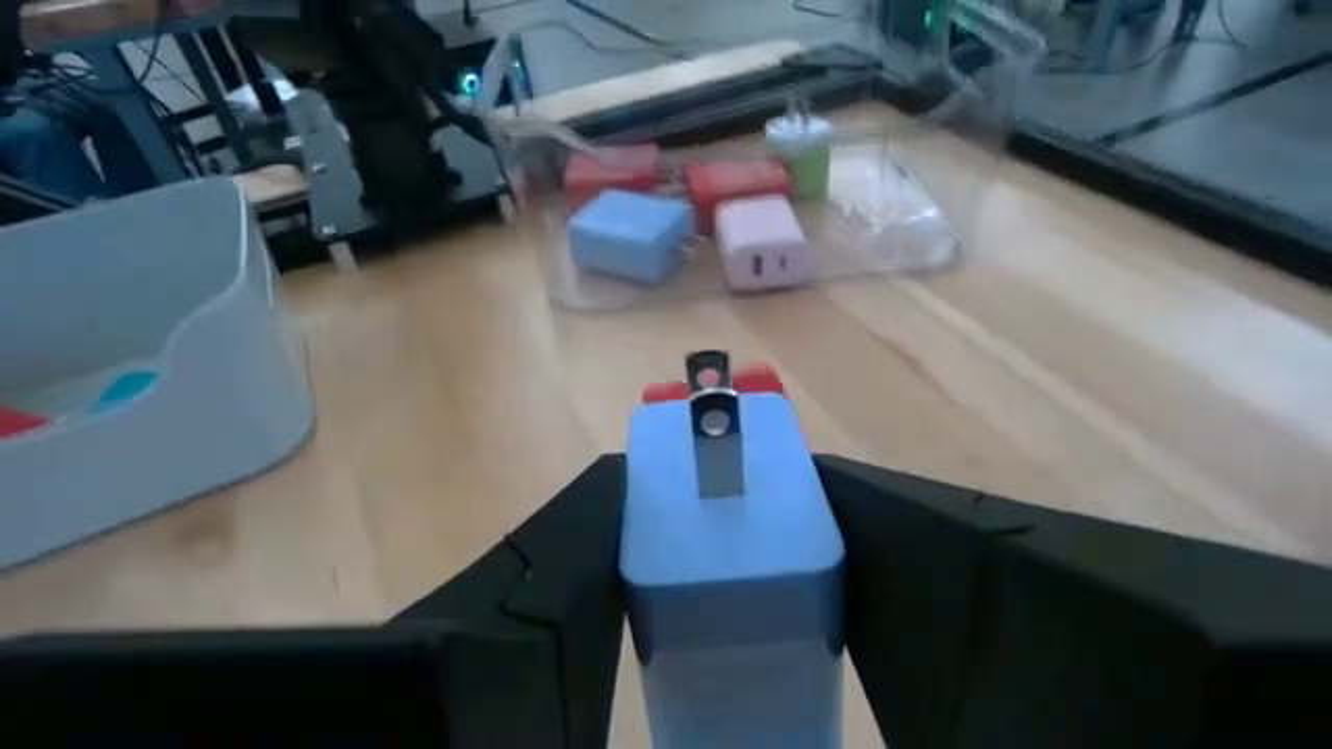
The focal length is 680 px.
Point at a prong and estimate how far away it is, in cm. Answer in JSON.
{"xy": [714, 448], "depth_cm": 9.5}
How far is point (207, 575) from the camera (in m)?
0.253
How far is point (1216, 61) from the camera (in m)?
2.681
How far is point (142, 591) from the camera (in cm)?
25.0
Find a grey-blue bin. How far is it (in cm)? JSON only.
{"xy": [125, 375], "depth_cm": 31.9}
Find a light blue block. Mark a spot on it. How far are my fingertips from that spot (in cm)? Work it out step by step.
Where the fingertips would meet: pixel (730, 488), depth ≈ 10.9 cm
Light blue block: pixel (729, 562), depth ≈ 8.2 cm
Forward = object depth - fingertip depth = 8.2 - 10.9 = -2.7 cm
Right of the fingertips ≈ -0.3 cm
Down from the fingertips ≈ 0.4 cm
Distance = √(forward² + right² + down²) = √((-2.7)² + (-0.3)² + 0.4²) = 2.7 cm
